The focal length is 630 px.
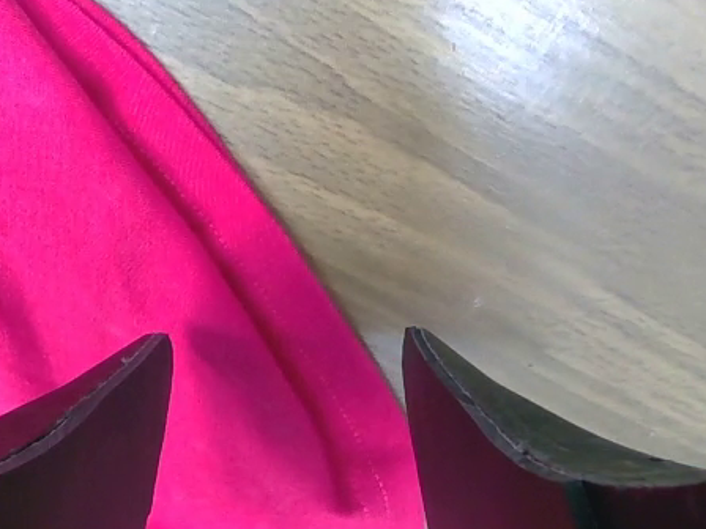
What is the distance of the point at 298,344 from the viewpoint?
0.168 meters

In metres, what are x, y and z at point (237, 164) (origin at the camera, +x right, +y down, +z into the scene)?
(-0.029, -0.025, 0.153)

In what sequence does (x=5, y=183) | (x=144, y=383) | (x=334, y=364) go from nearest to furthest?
(x=144, y=383) → (x=5, y=183) → (x=334, y=364)

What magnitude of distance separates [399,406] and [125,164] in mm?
99

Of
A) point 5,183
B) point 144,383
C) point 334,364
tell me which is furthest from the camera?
point 334,364

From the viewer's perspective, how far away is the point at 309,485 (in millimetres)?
180

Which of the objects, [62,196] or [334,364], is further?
[334,364]

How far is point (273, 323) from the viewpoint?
165 mm

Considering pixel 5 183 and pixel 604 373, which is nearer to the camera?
pixel 5 183

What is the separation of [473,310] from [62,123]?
0.113 meters

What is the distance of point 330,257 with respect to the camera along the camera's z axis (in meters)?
0.162

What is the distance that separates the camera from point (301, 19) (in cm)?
14.0

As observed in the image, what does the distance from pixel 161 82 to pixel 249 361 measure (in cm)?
7.5

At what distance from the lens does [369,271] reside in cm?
16.3

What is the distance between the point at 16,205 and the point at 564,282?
140 mm

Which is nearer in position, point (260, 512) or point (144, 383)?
point (144, 383)

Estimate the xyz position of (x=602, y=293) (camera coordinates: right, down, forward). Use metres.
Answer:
(0.063, 0.007, 0.163)

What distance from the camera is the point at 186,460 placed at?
17.7 cm

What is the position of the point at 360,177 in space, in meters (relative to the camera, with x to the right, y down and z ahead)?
(0.001, -0.021, 0.153)

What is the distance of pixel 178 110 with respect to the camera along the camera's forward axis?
14.6cm

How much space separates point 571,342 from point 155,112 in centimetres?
12.1

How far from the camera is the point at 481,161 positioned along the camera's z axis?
0.495ft

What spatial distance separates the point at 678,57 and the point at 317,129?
8.1cm
